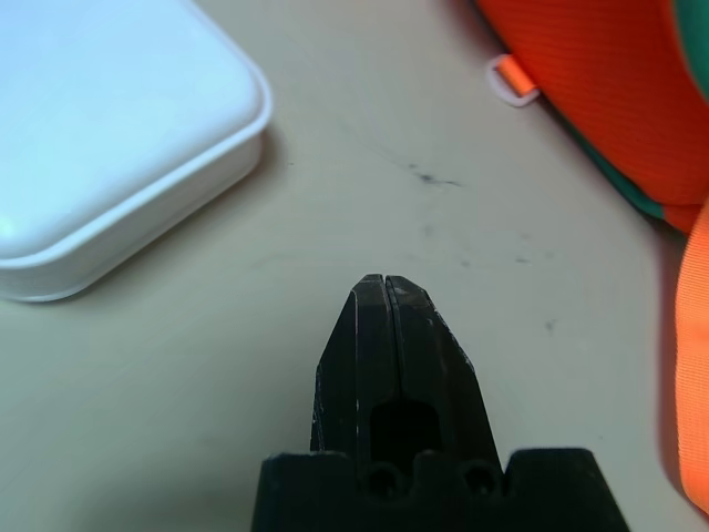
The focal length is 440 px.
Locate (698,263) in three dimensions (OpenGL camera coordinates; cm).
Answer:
(13.7, 0.1, -16.7)

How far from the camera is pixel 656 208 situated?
194 millimetres

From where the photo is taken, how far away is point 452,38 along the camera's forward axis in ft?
0.674

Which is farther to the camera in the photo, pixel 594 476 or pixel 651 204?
pixel 651 204

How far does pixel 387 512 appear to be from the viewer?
0.055 meters

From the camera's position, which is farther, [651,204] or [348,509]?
[651,204]

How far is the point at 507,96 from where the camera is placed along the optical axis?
20.2 centimetres

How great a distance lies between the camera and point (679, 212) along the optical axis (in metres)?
0.186

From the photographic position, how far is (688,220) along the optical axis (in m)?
0.184

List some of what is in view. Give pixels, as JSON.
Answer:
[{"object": "case", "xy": [111, 133]}]

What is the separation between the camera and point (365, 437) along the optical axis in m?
0.071

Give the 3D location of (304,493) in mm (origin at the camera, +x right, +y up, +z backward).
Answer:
(-6, -29, -55)

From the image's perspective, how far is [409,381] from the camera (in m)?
0.078

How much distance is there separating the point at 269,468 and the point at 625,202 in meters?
0.208
